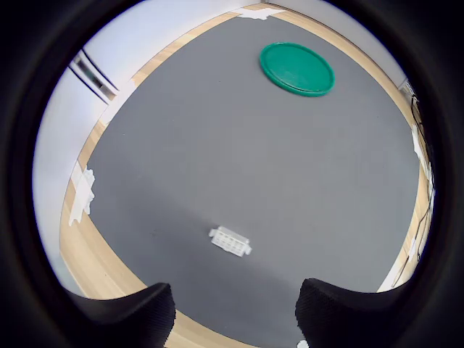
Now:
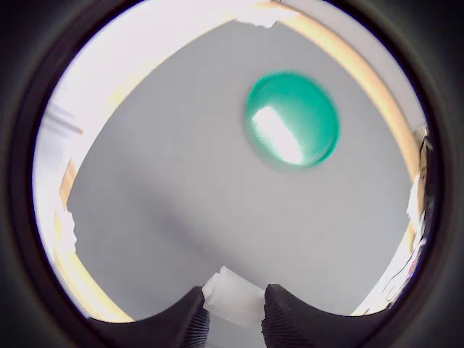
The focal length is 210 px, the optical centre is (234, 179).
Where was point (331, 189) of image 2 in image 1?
[341, 116]
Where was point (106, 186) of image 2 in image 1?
[138, 133]
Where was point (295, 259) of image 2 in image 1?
[328, 177]
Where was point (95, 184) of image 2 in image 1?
[126, 135]
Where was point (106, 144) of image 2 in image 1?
[140, 101]
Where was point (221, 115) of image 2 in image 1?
[243, 69]
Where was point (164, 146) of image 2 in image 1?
[199, 91]
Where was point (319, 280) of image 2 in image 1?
[356, 204]
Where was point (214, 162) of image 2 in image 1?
[243, 97]
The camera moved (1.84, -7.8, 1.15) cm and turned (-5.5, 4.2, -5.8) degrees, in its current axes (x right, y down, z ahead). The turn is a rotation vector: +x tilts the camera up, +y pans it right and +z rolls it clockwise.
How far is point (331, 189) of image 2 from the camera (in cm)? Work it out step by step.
In image 1: (341, 116)
Lens distortion: too large to triangulate
Depth by eye ~ 15.9 cm
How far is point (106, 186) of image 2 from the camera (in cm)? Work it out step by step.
In image 1: (138, 133)
Lens distortion: too large to triangulate
Depth by eye ~ 15.1 cm
